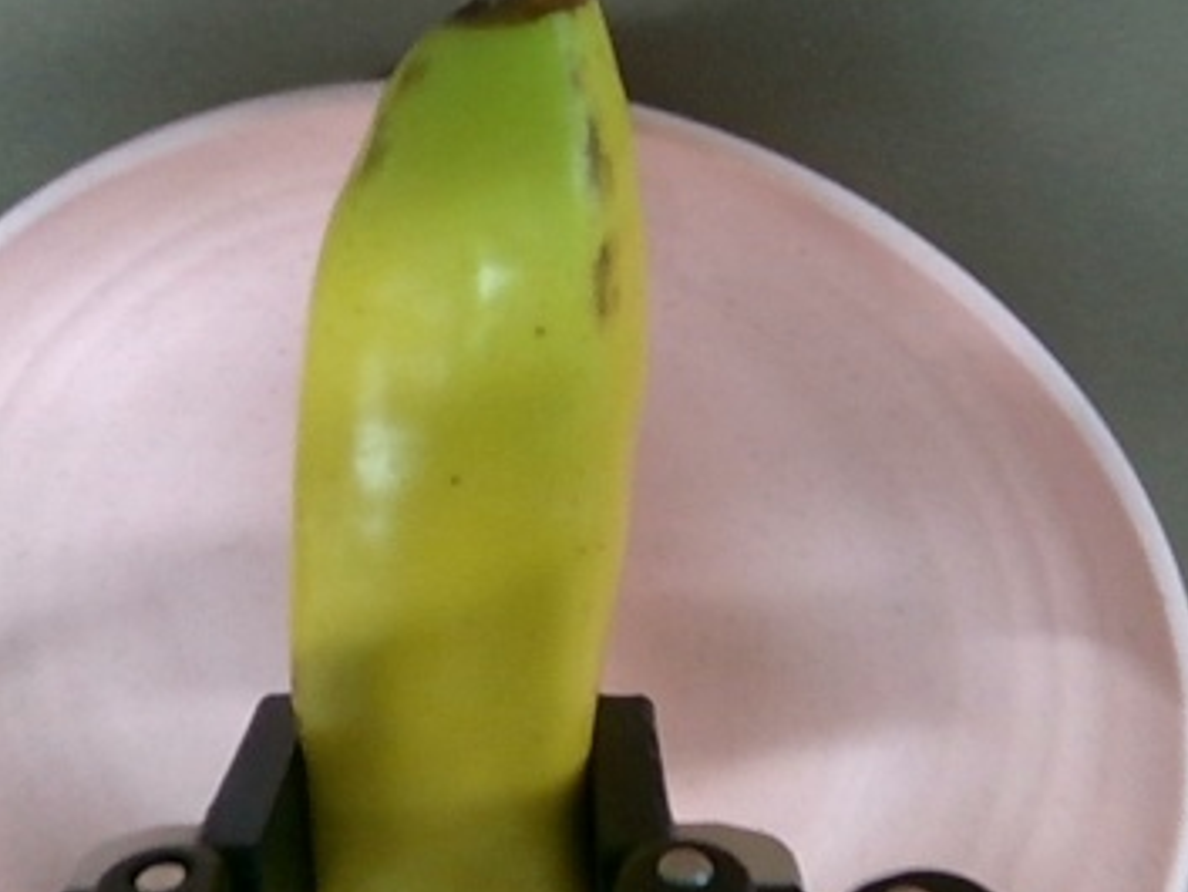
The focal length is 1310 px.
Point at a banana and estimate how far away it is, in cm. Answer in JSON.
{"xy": [476, 318], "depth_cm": 13.1}
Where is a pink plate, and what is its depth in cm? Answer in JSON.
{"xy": [910, 641], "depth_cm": 19.3}
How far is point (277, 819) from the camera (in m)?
0.133
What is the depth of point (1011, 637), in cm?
18.7
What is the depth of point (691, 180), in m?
0.166
